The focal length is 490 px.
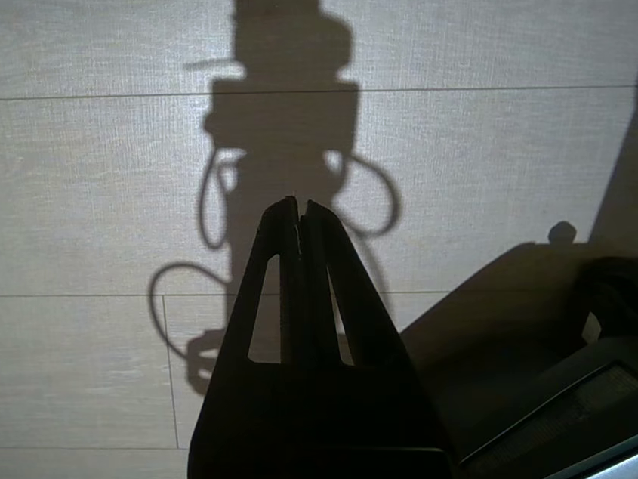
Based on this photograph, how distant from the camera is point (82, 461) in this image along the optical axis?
553mm

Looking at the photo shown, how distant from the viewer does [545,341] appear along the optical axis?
20.89 inches

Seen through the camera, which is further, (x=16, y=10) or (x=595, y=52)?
(x=595, y=52)

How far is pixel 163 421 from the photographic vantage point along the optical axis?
542mm

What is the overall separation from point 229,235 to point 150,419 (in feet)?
0.79

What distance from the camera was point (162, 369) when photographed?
518 mm

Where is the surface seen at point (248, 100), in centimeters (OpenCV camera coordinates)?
(-6.3, -12.4, 43.5)

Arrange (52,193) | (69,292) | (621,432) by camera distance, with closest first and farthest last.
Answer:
(621,432) → (52,193) → (69,292)

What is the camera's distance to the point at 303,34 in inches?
16.62

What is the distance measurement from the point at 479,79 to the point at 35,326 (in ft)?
1.63

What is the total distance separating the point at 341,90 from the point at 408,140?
77 millimetres

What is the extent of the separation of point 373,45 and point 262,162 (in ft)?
0.46

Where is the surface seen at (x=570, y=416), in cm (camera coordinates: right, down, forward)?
(15.1, 10.7, 31.9)

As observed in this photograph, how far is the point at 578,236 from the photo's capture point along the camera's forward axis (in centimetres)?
51.0

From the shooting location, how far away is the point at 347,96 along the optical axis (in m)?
0.44

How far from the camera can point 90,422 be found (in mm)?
535

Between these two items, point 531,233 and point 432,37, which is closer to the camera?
point 432,37

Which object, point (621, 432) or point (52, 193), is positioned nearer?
point (621, 432)

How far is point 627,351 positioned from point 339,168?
0.839ft

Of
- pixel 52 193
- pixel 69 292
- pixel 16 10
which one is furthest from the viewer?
pixel 69 292

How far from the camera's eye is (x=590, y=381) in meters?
0.33

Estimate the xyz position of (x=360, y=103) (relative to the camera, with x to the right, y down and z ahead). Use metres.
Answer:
(0.036, -0.121, 0.447)

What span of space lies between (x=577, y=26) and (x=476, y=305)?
26.6cm
